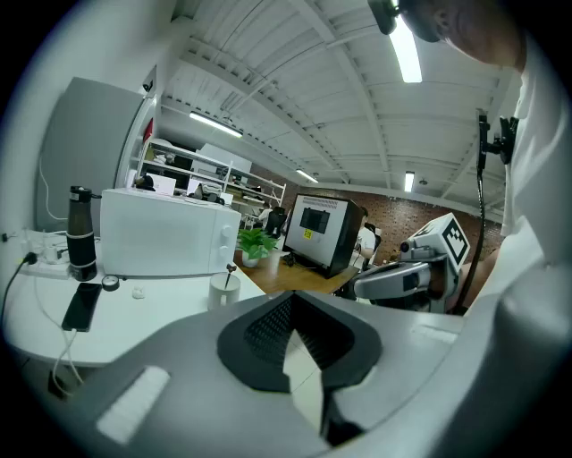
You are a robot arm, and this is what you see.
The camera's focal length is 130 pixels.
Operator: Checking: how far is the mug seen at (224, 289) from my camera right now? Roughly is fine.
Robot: about 29cm
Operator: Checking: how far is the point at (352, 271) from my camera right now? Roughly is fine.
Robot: about 103cm
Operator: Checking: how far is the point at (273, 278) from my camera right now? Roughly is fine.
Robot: about 64cm
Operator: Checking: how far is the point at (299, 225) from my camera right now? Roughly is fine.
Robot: about 95cm
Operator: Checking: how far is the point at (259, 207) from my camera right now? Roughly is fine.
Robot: about 358cm
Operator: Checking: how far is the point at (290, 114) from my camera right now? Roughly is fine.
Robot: about 217cm
